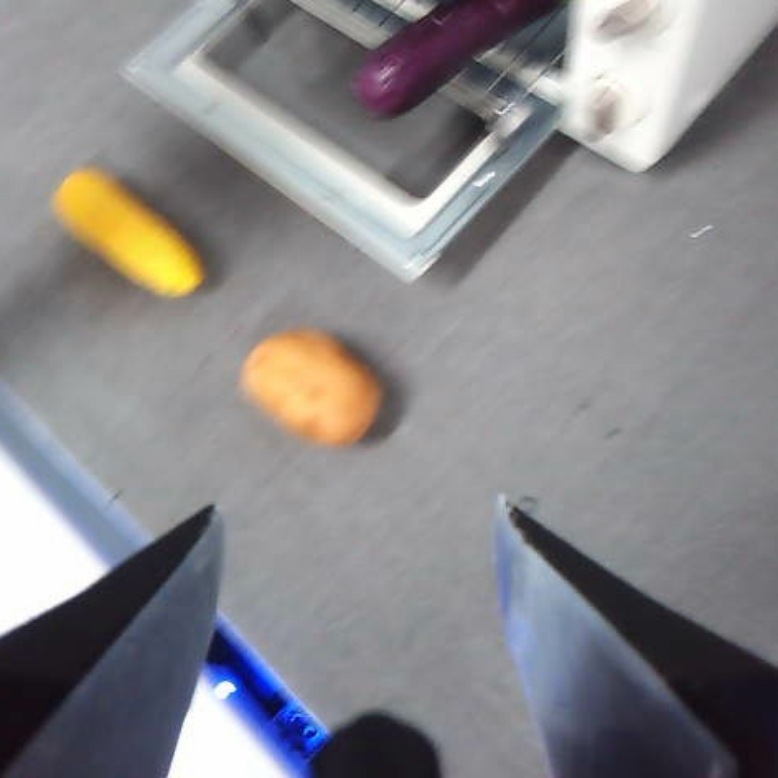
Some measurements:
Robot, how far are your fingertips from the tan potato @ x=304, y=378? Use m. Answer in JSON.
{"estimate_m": 0.323}
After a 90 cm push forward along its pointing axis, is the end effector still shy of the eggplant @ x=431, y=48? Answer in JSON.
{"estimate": false}
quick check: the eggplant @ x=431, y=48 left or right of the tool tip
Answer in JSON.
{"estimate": "right"}
